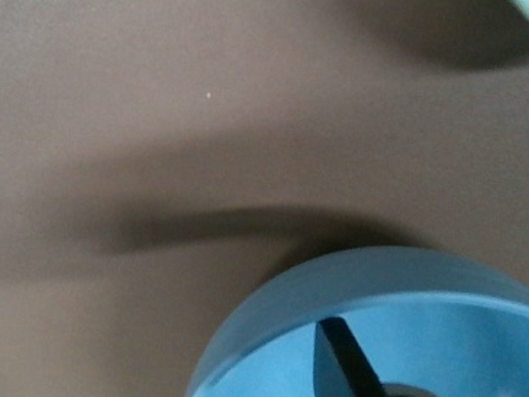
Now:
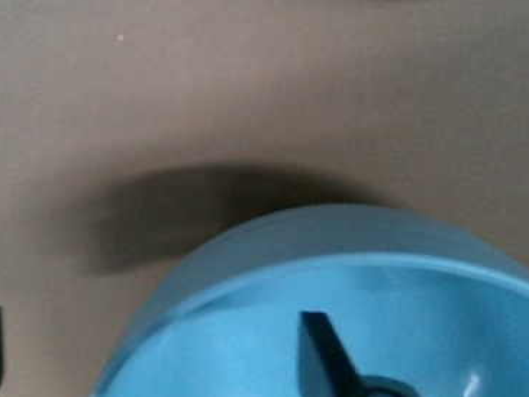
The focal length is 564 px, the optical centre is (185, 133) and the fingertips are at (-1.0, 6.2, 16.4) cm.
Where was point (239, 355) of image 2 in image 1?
[287, 377]
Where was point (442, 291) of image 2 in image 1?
[474, 322]
